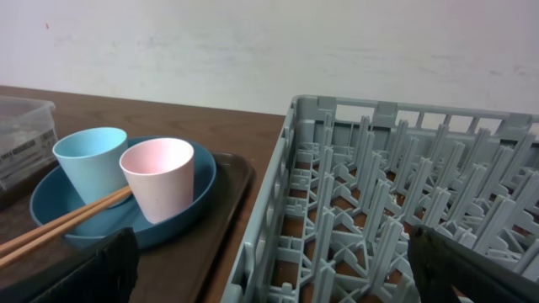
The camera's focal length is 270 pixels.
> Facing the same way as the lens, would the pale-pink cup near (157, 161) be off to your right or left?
Left.
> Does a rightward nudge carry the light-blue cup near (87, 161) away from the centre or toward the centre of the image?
Toward the centre.
